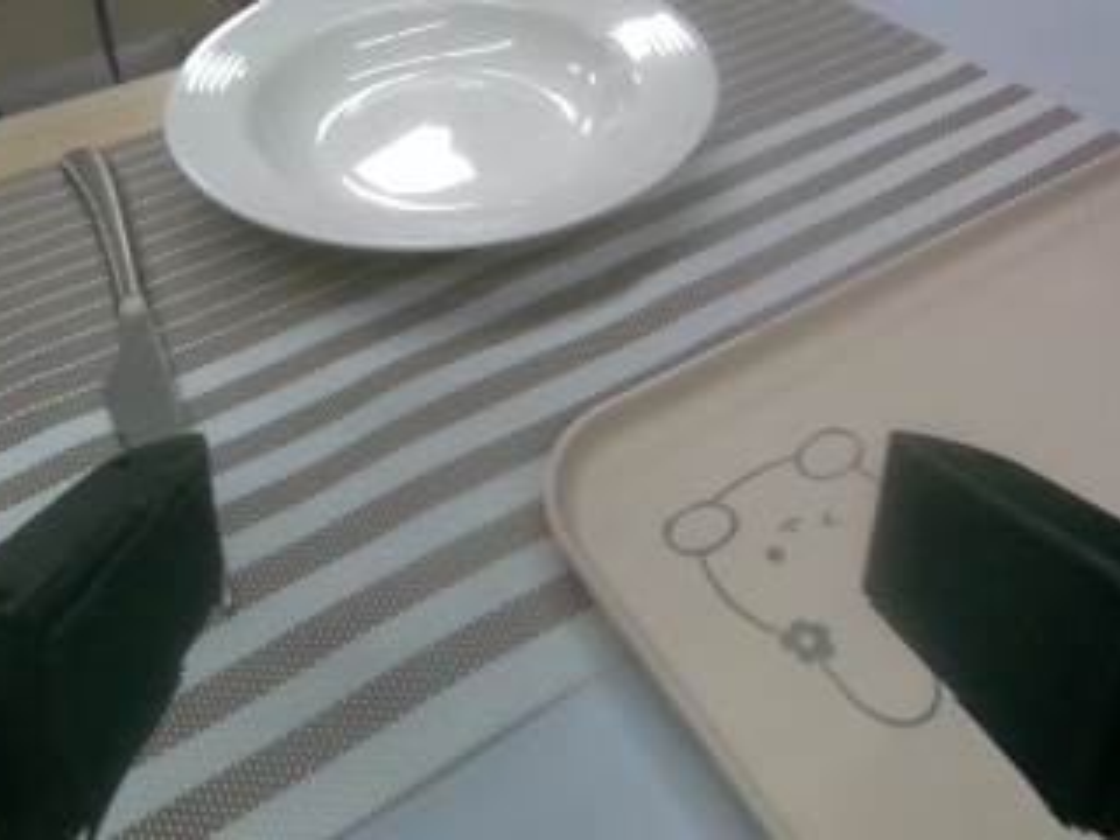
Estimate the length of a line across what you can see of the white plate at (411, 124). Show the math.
Real size ≈ 19.5 cm
Edge pixels: (166, 126), (705, 126)
Size in pixels = 705 − 166 = 539 px
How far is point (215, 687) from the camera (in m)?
0.185
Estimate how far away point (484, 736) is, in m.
0.174
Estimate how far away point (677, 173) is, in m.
0.302
